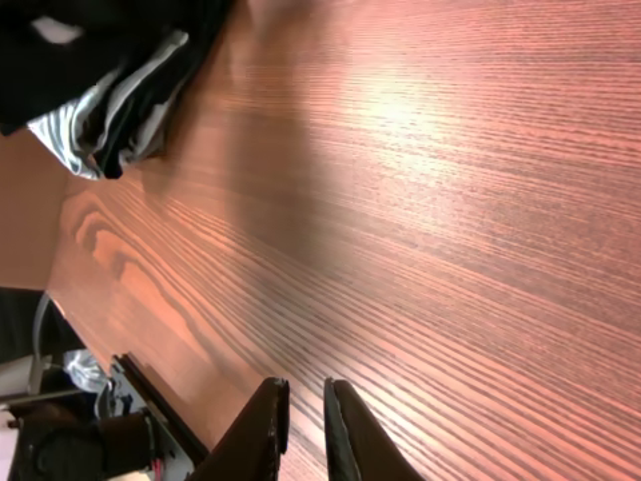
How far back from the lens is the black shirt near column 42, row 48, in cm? It's about 35.9 centimeters away.
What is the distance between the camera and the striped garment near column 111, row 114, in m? Looks like 0.497 meters.
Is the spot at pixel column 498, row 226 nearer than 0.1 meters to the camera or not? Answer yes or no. no
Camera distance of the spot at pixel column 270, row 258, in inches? Somewhere near 16.0 inches.
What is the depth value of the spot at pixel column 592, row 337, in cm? Maybe 23.2 centimeters.
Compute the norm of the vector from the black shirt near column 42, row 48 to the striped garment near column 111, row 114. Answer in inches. They're about 5.5 inches apart.
